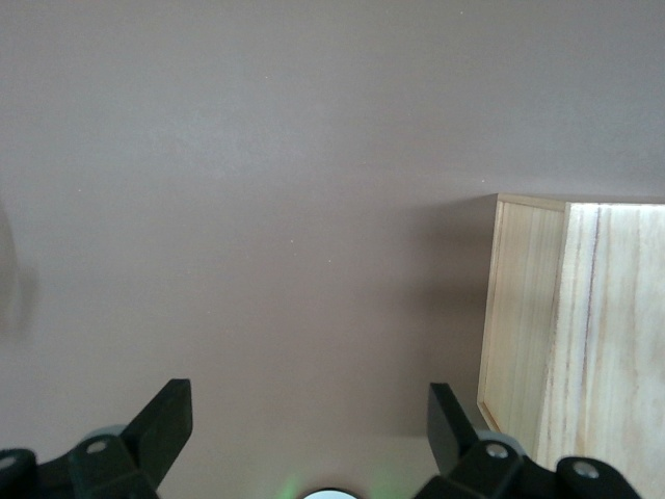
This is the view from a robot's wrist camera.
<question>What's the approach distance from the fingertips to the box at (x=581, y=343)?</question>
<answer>25.0 centimeters</answer>
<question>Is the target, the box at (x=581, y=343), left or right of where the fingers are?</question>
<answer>Right</answer>
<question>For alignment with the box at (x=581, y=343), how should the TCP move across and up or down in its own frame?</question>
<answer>26.7 centimeters to the right / 5.4 centimeters down</answer>
